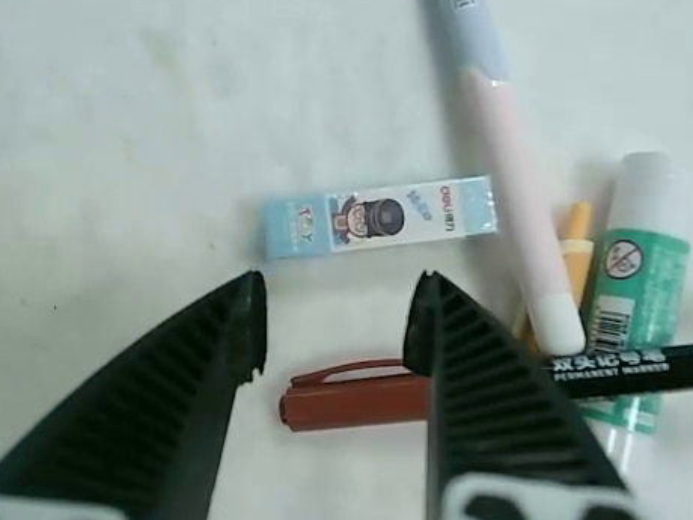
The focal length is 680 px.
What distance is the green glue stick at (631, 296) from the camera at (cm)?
Around 17.4 cm
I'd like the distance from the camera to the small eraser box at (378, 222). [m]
Around 0.181 m
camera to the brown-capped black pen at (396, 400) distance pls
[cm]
Around 17.5 cm
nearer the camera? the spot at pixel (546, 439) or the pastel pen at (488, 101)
The spot at pixel (546, 439)
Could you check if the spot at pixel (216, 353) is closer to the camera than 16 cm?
Yes
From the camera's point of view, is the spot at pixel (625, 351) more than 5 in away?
Yes
